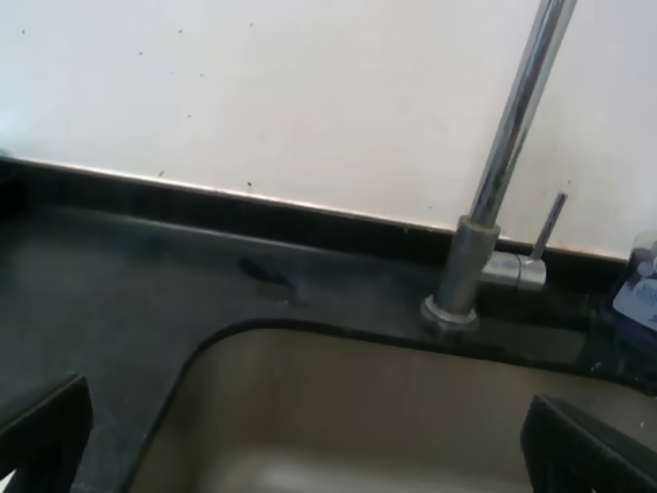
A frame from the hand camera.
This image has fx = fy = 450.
For this image, determine the depth of point (561, 165). Report lengths in millimeters.

Roughly 480 mm.

Tell me the distance from the viewpoint to point (130, 282). Report lengths in millimeters.

Roughly 398 mm.

Taking depth into account, what's the distance between point (560, 285) and point (628, 333), in millimeters?

Roughly 85 mm.

